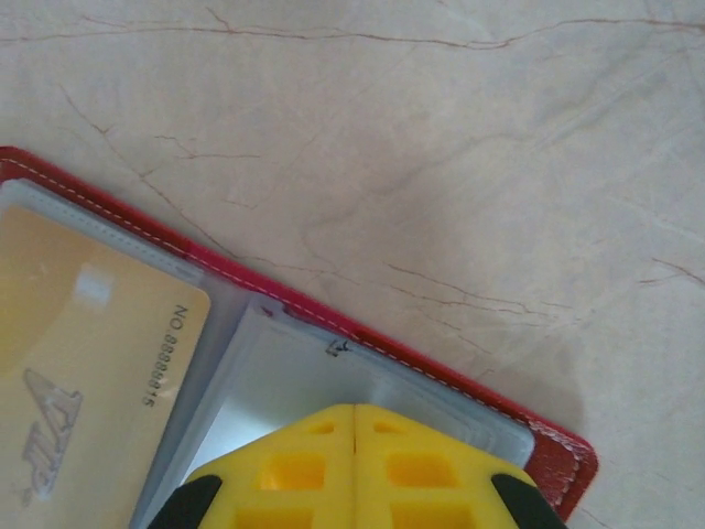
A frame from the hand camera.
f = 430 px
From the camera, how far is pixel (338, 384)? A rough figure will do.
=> roughly 9 cm
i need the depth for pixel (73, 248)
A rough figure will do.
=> roughly 10 cm
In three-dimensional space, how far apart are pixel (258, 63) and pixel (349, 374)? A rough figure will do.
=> roughly 7 cm
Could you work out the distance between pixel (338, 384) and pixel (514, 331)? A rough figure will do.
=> roughly 4 cm
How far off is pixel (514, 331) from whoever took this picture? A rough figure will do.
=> roughly 9 cm
